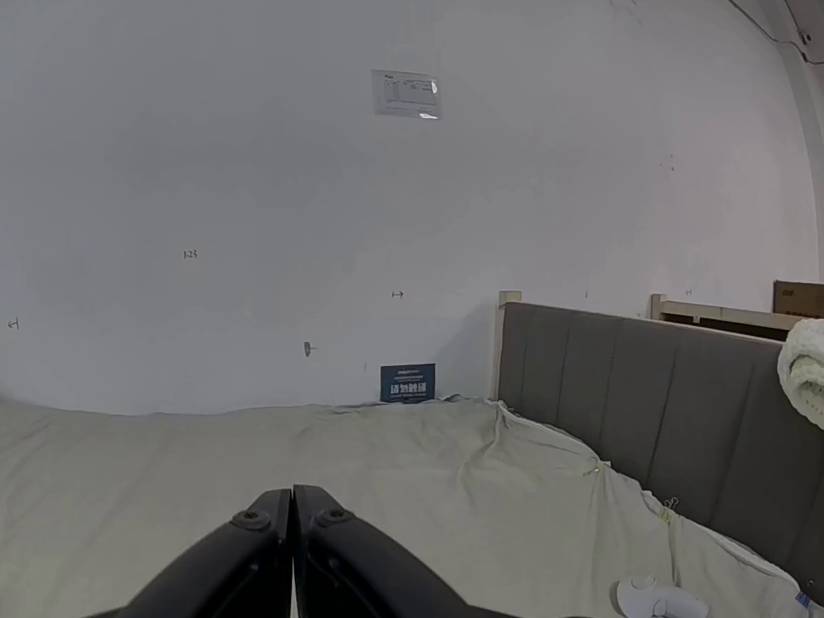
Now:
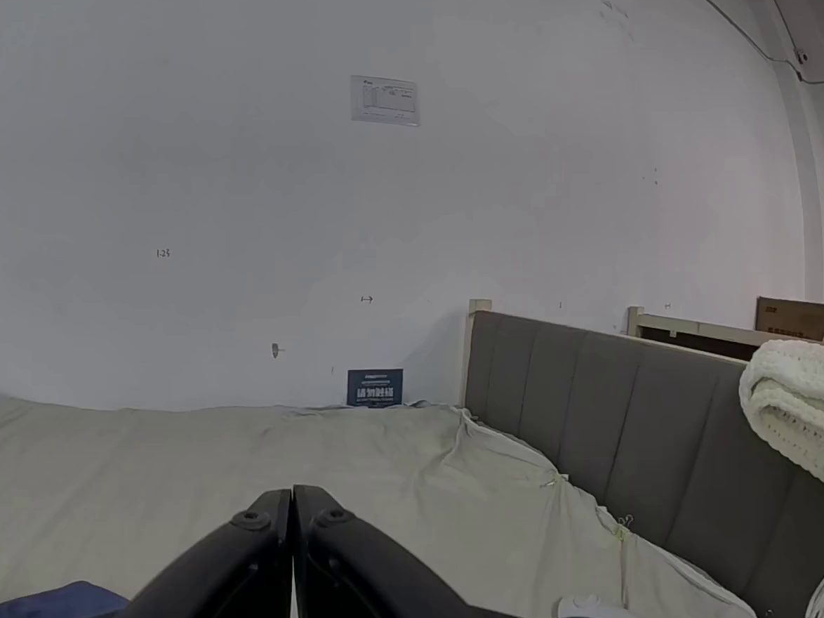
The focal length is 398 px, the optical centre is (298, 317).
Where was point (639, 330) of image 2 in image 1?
[665, 317]
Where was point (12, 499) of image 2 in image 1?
[50, 511]
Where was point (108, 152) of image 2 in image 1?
[129, 154]
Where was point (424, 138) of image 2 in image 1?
[447, 131]
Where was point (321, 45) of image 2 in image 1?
[339, 41]
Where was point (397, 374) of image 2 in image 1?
[429, 369]
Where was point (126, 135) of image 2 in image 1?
[147, 137]
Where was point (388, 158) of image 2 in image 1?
[412, 152]
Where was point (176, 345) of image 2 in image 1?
[206, 347]
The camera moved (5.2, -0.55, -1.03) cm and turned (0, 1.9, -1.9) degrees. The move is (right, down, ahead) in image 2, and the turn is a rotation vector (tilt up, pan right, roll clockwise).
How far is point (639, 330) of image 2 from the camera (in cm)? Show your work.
Match in image 1: (665, 317)
Lens distortion: too large to triangulate
Estimated depth ~ 124.8 cm
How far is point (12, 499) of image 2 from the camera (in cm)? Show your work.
Match in image 1: (50, 511)
Lens distortion: too large to triangulate
Estimated depth ~ 54.1 cm
